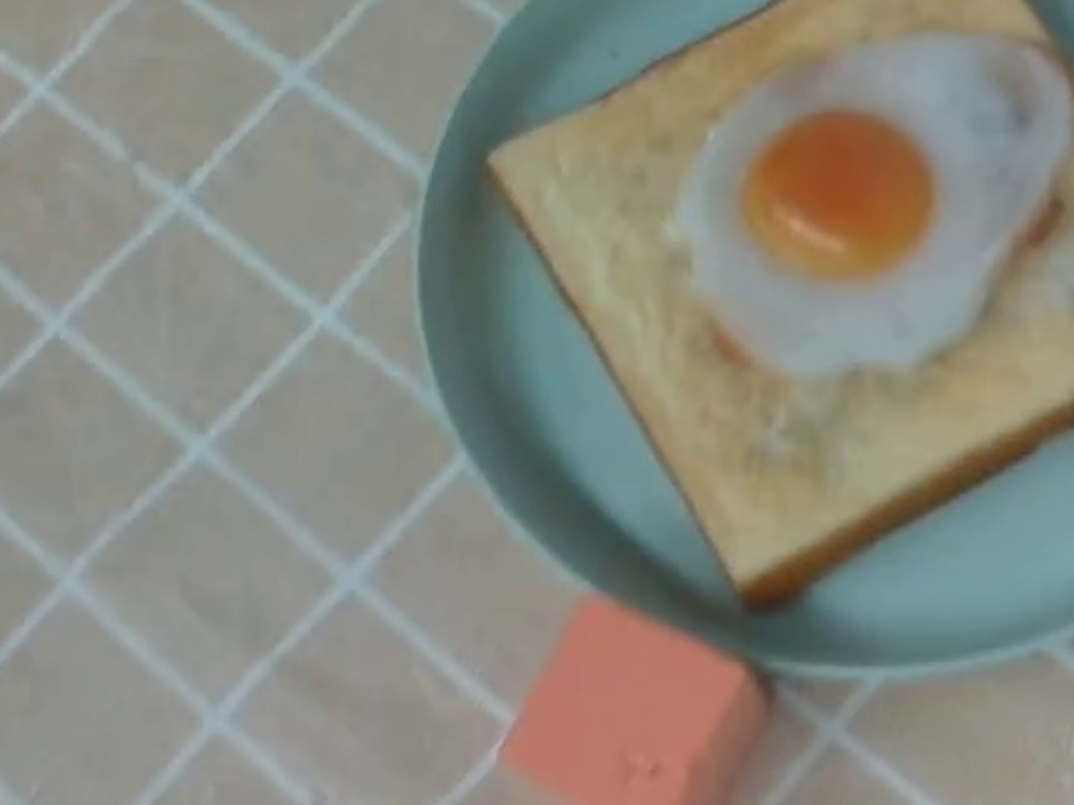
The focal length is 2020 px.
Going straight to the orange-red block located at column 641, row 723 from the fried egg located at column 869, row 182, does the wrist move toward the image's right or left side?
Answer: Left.
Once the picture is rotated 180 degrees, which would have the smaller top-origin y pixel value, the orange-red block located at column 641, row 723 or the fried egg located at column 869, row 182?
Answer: The orange-red block.
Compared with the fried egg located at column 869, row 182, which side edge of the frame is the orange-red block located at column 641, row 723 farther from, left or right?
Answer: Right.
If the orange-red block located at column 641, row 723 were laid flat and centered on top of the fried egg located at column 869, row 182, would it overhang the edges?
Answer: No.
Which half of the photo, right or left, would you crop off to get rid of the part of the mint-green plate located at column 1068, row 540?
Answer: Right.
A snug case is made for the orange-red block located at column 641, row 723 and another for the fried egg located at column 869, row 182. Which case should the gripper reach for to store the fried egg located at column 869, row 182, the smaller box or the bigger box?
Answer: The bigger box.
